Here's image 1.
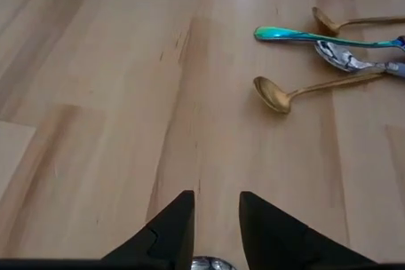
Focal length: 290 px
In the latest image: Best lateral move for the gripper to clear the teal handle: left.
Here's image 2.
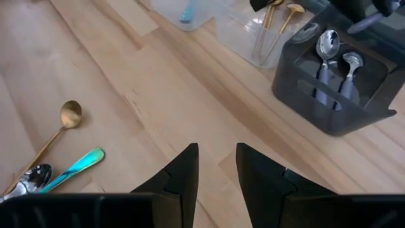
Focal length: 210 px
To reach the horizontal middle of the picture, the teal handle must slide right.
